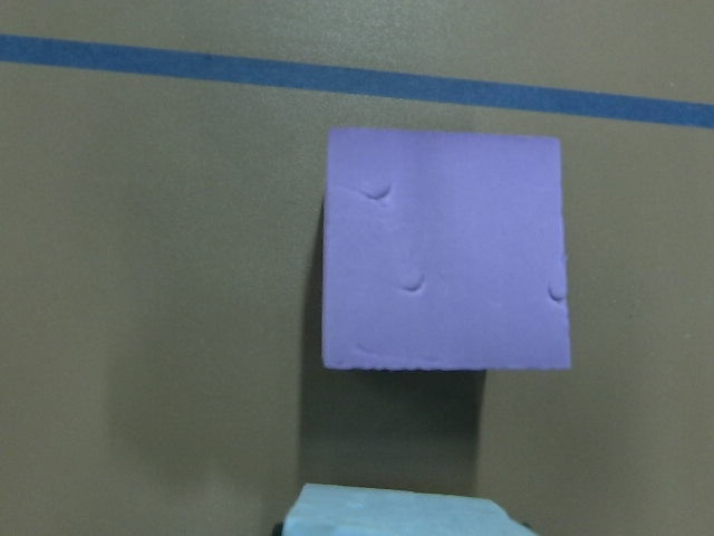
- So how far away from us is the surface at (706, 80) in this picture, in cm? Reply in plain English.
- Along the camera's viewing axis, the surface at (706, 80) is 21.0cm out.
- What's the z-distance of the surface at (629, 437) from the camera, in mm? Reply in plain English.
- Measured from the camera, the surface at (629, 437) is 191mm away.
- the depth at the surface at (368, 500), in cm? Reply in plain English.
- The surface at (368, 500) has a depth from the camera of 15.5cm.
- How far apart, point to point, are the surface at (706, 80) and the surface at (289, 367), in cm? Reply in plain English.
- The distance separating the surface at (706, 80) and the surface at (289, 367) is roughly 20.3cm.
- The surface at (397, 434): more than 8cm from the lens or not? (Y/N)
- Y
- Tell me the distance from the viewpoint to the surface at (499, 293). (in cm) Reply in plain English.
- The camera is separated from the surface at (499, 293) by 12.9cm.
